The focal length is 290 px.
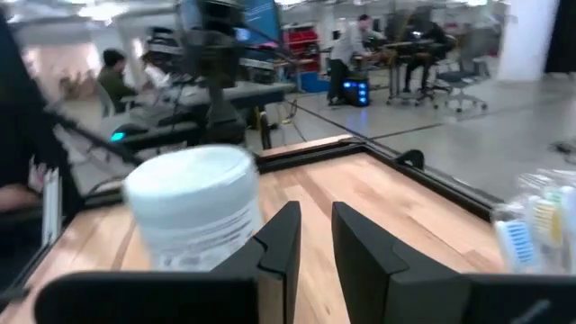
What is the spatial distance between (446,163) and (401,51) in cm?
264.6

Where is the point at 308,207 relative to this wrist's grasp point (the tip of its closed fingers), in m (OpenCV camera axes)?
(0.030, 0.069, 0.467)

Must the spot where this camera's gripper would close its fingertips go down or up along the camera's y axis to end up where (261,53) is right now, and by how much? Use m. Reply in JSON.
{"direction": "up", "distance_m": 0.182}

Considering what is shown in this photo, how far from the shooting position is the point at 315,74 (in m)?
6.157

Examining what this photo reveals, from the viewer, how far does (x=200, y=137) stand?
1.109m

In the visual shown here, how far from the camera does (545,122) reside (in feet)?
11.007

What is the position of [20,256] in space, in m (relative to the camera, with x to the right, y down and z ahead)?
(-0.490, 0.172, 0.531)

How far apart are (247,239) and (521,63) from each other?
657.3cm

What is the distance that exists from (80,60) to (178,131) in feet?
15.414

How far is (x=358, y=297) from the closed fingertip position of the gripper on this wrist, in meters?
0.038

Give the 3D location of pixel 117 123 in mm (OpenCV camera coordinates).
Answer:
(-723, -167, 1232)

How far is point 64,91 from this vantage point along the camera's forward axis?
455.6 centimetres

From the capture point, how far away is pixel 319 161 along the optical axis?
31.16 inches

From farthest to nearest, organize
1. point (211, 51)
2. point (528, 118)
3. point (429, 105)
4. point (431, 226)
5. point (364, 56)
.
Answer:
point (364, 56) → point (429, 105) → point (528, 118) → point (431, 226) → point (211, 51)

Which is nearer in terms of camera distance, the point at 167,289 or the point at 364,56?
the point at 167,289

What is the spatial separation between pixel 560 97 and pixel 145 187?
5745mm

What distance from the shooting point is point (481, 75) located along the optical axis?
408.9cm

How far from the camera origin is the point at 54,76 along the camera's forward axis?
14.680 feet

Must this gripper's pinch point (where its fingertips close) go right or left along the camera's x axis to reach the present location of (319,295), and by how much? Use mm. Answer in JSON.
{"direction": "right", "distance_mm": 30}

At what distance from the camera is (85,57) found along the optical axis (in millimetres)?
4525

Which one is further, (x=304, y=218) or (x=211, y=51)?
(x=304, y=218)

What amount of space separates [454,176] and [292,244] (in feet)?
9.020

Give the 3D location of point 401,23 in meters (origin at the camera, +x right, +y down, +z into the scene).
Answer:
(1.754, -2.142, 4.468)

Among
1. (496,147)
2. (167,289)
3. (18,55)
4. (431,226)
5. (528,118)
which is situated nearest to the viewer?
(167,289)

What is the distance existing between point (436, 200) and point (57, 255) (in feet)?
2.292

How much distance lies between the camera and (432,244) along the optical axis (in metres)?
0.437

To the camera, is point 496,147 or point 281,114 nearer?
point 496,147
